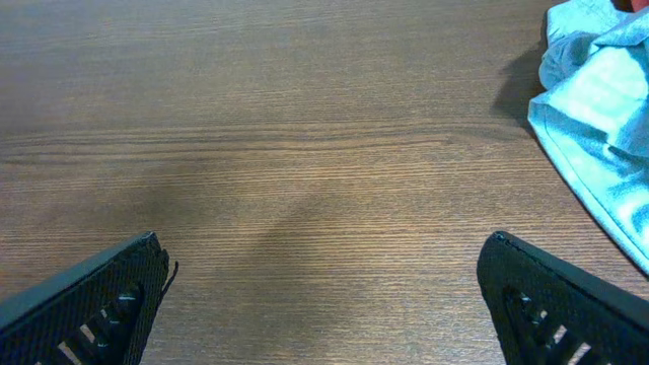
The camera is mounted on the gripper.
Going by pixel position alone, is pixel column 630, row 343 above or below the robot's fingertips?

Pixel column 630, row 343 appears below the robot's fingertips in the shot.

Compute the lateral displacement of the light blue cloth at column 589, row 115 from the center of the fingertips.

That's 183 millimeters to the right.

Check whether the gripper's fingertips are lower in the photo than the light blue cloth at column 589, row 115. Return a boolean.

True.

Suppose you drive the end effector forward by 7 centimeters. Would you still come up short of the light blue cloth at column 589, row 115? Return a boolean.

True

